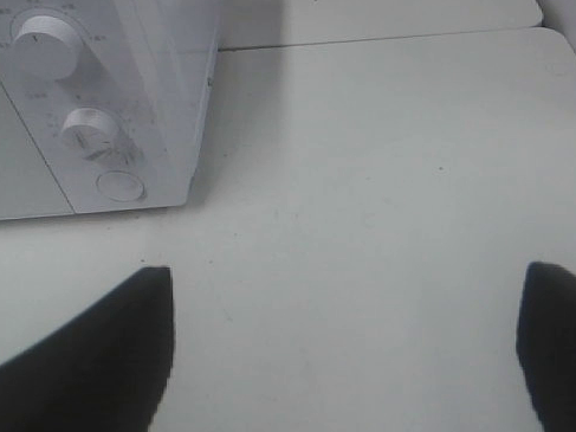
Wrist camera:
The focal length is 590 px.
Q1. If I widen the canvas only on the side where the knob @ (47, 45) lies relative to the gripper, do I extend the left or right edge?
A1. left

Q2. In the camera's view, shifting the gripper which way, right or left, would widen the sideways gap to the knob?
A2. right

